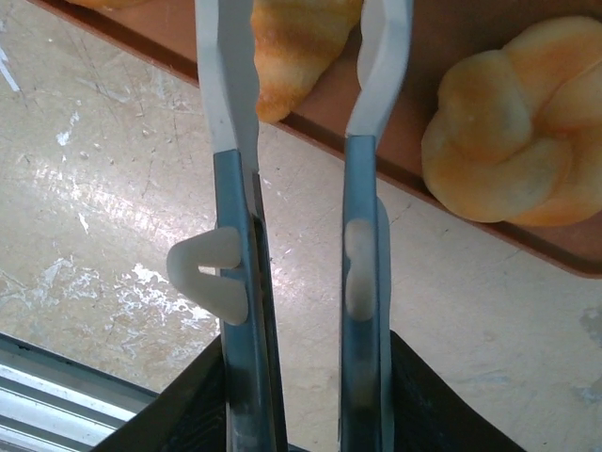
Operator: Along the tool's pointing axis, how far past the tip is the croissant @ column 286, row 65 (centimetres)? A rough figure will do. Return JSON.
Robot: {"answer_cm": 11}
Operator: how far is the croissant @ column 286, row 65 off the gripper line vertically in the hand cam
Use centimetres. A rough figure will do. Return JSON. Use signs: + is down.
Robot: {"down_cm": -6}
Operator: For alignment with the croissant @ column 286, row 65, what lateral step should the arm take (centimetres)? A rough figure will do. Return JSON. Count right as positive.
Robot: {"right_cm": -1}
